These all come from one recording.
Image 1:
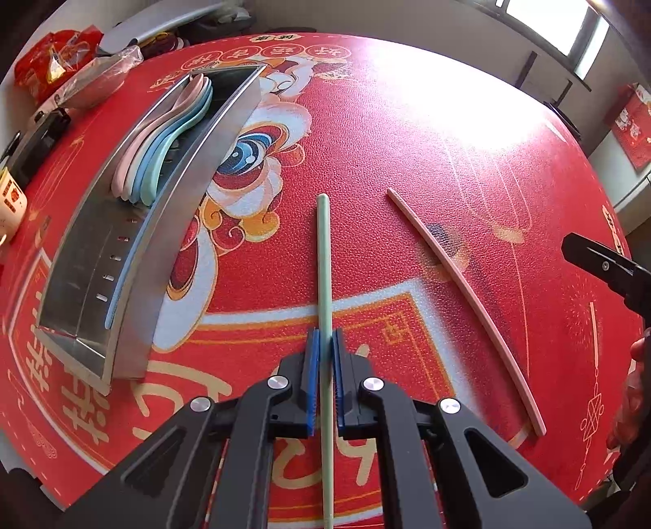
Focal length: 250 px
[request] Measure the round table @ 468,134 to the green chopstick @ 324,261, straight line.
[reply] 22.5 cm
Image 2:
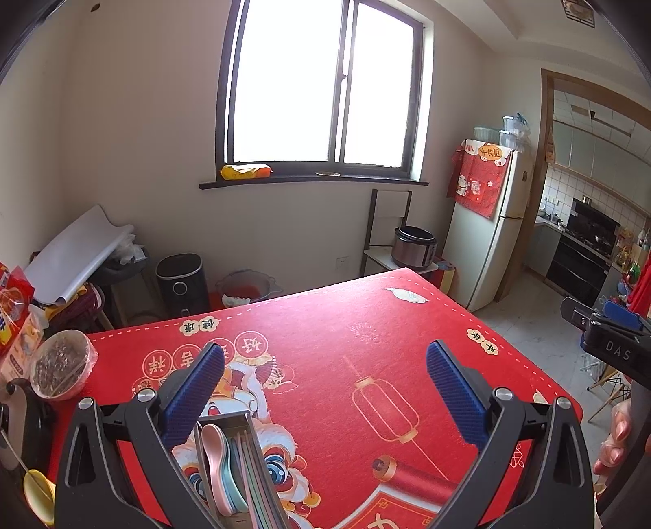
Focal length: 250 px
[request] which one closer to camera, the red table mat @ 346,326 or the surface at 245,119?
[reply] the red table mat @ 346,326
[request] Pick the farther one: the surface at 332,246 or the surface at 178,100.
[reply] the surface at 332,246
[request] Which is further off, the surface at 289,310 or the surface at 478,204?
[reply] the surface at 478,204
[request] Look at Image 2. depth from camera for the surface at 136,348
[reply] 43.2 cm
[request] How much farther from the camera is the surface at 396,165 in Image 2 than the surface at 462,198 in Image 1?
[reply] 155.1 cm
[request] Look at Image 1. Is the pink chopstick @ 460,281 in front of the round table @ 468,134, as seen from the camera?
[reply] yes
